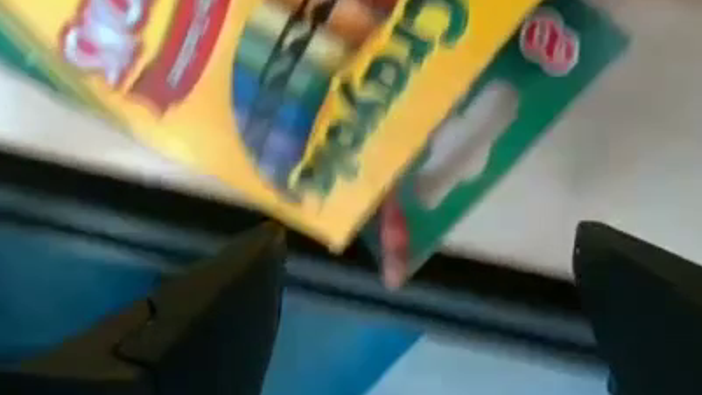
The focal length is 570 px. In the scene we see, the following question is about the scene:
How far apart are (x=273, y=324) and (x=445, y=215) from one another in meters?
0.04

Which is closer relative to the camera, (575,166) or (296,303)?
(575,166)

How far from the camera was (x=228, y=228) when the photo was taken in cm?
14.4

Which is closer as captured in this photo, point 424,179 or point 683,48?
point 683,48

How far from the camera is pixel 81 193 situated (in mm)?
147

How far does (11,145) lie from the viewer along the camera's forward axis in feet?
0.47

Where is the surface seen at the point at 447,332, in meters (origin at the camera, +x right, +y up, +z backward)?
(0.024, -0.034, -0.145)

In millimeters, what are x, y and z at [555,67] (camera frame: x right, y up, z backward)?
(36, 23, -96)

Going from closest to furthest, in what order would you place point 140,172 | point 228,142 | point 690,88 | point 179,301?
point 179,301, point 690,88, point 228,142, point 140,172

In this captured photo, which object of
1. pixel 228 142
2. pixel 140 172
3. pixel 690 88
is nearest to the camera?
pixel 690 88

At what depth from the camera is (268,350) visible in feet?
0.32

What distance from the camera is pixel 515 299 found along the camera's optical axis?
0.14 metres

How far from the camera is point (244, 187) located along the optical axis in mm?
123

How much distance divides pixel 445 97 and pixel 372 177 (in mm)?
24

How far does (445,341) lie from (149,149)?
87 mm

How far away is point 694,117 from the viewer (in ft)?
0.32

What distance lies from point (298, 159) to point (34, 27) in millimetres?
55

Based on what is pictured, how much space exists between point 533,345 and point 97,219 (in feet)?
0.37

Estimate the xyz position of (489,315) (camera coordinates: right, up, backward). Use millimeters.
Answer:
(34, -28, -138)

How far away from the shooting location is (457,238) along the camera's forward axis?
0.13 metres

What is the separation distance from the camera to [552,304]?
13.5 cm

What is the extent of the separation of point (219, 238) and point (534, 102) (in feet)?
0.27

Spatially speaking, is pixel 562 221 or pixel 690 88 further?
pixel 562 221
